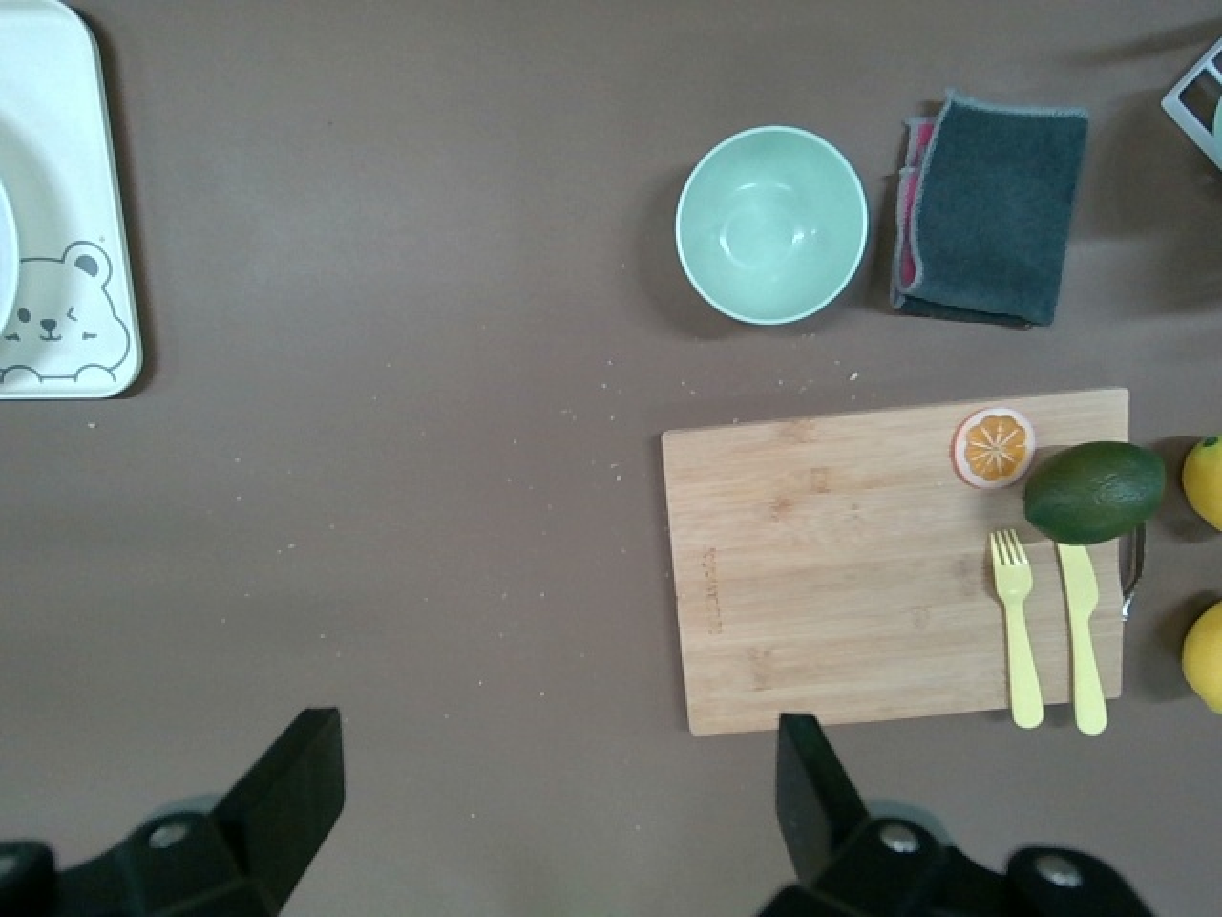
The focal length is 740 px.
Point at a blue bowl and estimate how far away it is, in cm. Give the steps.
Position in the image: (770, 220)
Endpoints: (772, 127), (772, 323)
Apparent size = 323 - 127 = 196 px
Physical size ≈ 12.0 cm
Depth = focal length × physical size / apparent size = 740 × 12.0 / 196 = 45.3 cm
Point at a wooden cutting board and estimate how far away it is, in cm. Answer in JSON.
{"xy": [829, 535], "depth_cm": 53.8}
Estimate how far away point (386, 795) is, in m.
0.606
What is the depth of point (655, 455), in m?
0.546
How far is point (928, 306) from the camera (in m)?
0.510
